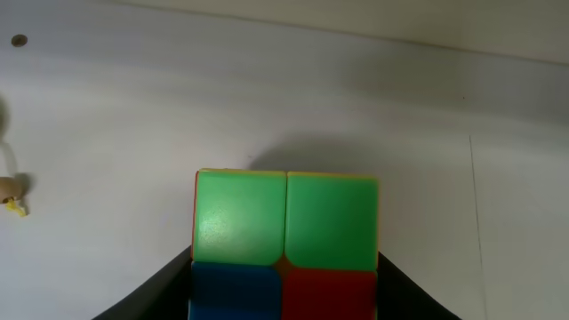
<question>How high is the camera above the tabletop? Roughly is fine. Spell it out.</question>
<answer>One hundred fifty millimetres</answer>
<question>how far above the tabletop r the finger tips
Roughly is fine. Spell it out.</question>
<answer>Forty-seven millimetres</answer>
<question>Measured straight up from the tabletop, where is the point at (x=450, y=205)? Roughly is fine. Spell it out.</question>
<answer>Zero millimetres</answer>
